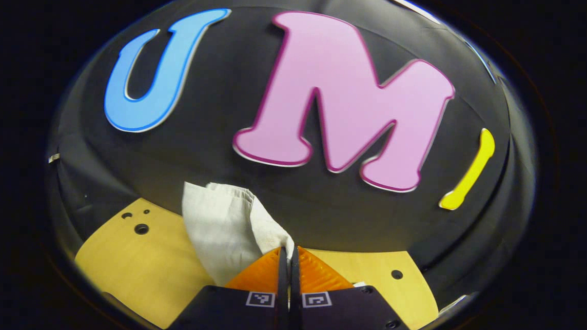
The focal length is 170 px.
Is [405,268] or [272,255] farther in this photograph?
[405,268]

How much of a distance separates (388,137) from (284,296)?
0.855ft

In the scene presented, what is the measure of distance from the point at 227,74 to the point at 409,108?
0.275m

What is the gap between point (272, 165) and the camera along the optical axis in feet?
0.829

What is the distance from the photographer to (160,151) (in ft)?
0.790

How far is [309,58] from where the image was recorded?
6.81 inches

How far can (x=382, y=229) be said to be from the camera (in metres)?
0.339

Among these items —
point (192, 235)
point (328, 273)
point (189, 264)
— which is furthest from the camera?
point (189, 264)

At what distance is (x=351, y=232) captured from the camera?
13.42 inches

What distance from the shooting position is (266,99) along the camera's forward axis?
0.203m

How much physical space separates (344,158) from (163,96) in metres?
0.319

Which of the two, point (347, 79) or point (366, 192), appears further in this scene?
point (366, 192)

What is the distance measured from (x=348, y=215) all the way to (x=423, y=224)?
285 mm

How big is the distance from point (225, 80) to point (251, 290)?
0.839 feet

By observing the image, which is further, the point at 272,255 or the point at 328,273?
the point at 272,255

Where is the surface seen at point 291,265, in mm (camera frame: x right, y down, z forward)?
(-1, 81, 97)

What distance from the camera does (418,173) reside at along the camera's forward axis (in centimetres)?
25.4

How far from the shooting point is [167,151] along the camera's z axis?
0.241m

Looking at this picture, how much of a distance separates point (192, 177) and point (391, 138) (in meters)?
0.361

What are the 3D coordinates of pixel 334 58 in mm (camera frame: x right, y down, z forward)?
(55, -163, 171)

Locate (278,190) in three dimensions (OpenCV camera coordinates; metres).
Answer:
(-0.025, 0.049, 0.278)

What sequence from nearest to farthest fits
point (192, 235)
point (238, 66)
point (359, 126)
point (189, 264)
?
1. point (192, 235)
2. point (238, 66)
3. point (359, 126)
4. point (189, 264)

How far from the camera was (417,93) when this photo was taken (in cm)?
18.2
